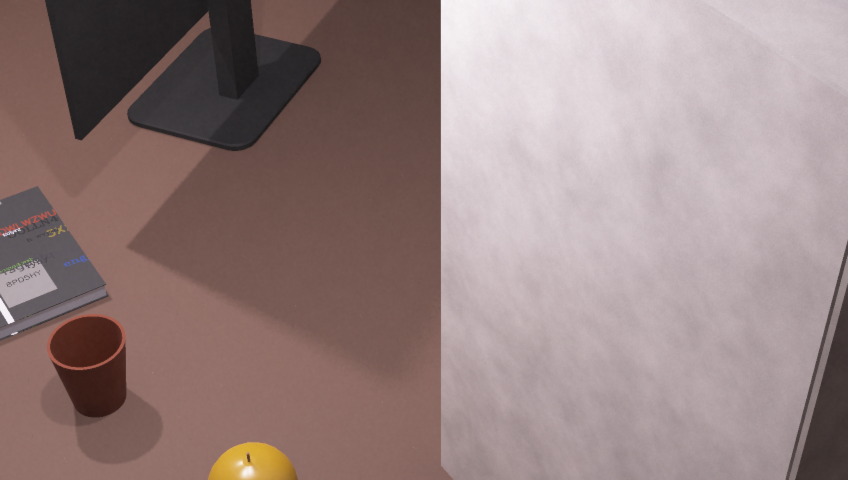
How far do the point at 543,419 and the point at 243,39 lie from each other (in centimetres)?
76.5

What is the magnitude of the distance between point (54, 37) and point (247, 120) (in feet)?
1.11

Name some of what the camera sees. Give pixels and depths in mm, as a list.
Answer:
- cup (86,350): 1323 mm

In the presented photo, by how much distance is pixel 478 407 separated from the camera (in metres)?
1.15

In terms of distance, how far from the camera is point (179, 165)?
1597 mm

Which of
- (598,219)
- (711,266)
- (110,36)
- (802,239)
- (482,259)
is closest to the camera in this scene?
(802,239)

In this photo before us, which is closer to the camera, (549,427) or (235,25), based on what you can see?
(549,427)

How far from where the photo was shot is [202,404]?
1323mm

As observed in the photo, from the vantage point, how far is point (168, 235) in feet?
4.94

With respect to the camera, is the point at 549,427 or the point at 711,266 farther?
the point at 549,427

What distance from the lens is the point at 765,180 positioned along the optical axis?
73.1 centimetres

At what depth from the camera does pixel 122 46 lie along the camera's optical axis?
1452 millimetres

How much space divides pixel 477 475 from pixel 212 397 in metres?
0.28

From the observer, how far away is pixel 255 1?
1859 millimetres

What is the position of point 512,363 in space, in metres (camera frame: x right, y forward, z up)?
(0.068, 1.063, -0.095)

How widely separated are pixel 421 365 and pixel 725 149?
25.78 inches

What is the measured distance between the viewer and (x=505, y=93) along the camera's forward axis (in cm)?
91.6

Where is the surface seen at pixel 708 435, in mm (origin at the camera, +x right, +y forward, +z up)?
(179, 873, -123)
